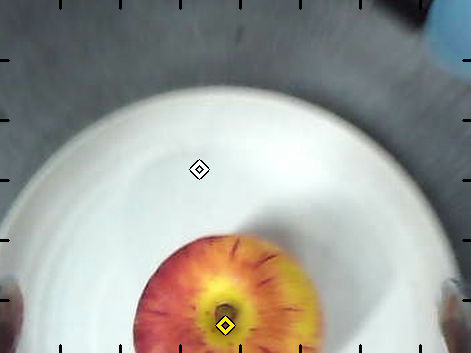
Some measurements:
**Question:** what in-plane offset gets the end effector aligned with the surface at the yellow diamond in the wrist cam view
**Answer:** left by 3mm, then down by 47mm

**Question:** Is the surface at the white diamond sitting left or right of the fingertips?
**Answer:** left

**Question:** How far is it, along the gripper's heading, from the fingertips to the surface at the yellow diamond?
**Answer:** roughly 57mm

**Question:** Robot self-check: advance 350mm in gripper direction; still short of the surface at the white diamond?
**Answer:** no

